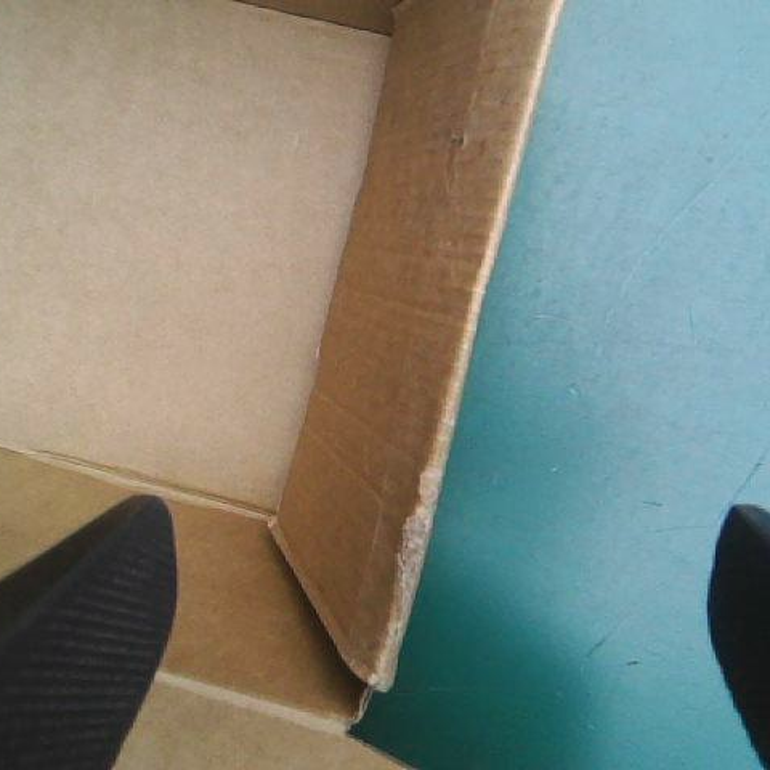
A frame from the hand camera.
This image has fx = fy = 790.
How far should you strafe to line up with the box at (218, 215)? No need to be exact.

0.08 m left.

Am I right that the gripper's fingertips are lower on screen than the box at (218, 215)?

Yes.

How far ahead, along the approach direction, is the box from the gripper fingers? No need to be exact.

~0.18 m.

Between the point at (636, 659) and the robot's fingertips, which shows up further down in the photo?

The point at (636, 659).

